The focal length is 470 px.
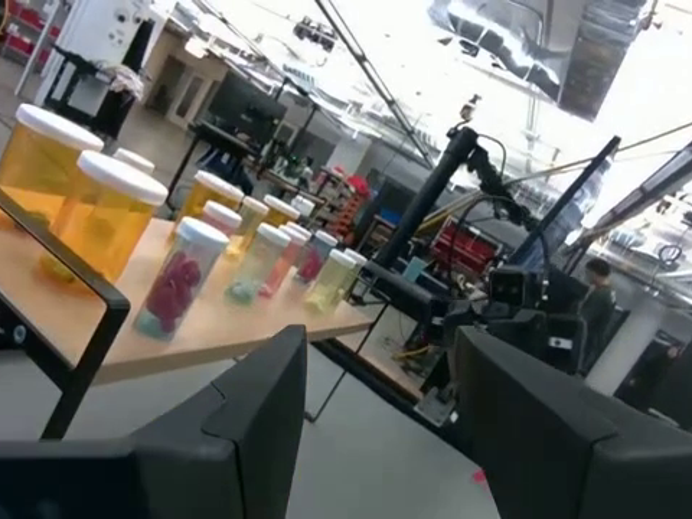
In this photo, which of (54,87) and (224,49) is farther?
(54,87)

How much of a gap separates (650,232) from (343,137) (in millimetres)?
2628

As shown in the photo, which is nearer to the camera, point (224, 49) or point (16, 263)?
point (16, 263)

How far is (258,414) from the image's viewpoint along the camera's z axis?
0.218 ft

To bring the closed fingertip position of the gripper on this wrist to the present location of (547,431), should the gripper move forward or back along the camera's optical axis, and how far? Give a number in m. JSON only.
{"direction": "back", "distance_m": 0.042}

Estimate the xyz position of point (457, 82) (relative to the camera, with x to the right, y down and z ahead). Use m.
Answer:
(0.876, -1.385, 3.678)

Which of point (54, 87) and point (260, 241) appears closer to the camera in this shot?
point (260, 241)

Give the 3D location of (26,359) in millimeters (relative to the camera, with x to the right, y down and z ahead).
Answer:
(-258, 81, 370)

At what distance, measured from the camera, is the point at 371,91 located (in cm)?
390.5

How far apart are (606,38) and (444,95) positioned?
132.7cm

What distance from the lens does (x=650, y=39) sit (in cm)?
265.3

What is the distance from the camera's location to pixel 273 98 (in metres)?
4.305

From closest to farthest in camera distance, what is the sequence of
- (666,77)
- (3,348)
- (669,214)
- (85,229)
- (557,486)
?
(557,486), (85,229), (3,348), (666,77), (669,214)

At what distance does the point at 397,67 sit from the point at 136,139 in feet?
8.744

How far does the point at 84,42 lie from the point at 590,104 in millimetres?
4649

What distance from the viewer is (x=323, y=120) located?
424.4cm

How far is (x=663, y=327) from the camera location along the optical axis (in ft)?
13.185

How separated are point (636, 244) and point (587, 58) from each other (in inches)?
65.24

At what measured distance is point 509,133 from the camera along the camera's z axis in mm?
3728

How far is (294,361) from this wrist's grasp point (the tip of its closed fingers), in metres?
0.028

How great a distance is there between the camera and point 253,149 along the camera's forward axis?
4.407 m

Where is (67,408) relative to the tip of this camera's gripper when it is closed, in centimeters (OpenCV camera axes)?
(-12.1, 4.0, 7.5)

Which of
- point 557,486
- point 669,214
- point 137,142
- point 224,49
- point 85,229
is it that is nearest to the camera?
point 557,486

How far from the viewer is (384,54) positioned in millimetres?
3755

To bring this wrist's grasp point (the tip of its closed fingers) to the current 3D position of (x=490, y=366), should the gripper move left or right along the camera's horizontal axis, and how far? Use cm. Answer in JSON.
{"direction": "right", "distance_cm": 1.8}

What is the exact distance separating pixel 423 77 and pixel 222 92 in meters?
1.887

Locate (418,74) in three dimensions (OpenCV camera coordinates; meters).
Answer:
(0.578, -1.472, 3.725)
